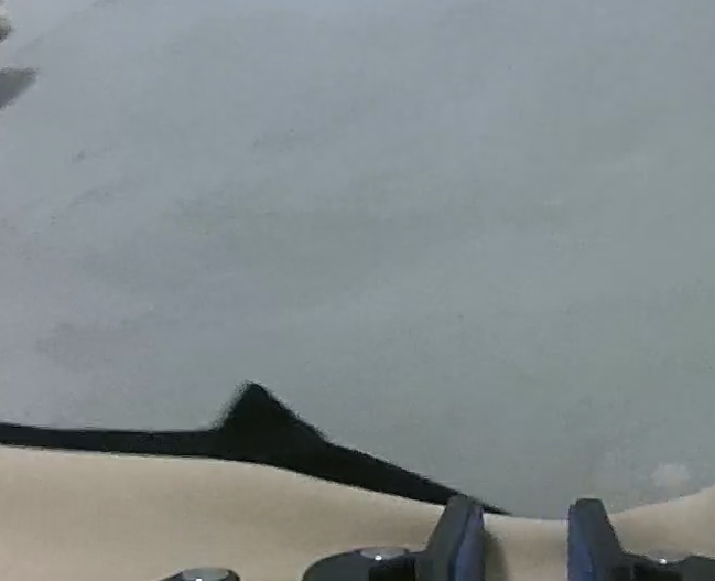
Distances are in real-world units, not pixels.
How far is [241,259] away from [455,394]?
0.336ft

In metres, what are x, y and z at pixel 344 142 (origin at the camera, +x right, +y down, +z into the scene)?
(-0.006, -0.060, 0.332)

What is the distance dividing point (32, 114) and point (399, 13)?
222 millimetres

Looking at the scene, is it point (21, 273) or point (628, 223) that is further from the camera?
point (21, 273)

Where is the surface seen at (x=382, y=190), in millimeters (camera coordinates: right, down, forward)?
(9, -37, 297)

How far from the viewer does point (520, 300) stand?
0.232m

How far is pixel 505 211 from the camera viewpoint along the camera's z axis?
0.888 ft

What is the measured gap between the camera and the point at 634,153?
0.287 m

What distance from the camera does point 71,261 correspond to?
300 millimetres

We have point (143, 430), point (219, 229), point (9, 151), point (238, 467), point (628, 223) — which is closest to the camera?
point (238, 467)

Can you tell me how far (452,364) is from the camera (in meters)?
0.216

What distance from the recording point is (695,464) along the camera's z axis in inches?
6.79

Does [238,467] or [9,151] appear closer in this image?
[238,467]

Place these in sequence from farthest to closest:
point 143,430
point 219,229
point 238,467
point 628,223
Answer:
1. point 219,229
2. point 628,223
3. point 143,430
4. point 238,467

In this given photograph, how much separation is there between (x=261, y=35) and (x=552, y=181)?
25.4 centimetres

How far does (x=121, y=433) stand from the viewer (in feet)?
0.702

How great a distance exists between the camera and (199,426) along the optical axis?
21.5 cm

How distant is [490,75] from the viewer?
1.193ft

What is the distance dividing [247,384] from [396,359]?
41 millimetres

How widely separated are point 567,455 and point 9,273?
22.7cm

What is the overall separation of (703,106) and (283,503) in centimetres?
24.7

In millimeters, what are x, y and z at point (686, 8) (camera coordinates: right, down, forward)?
(175, -159, 404)

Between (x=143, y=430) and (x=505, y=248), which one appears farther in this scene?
(x=505, y=248)
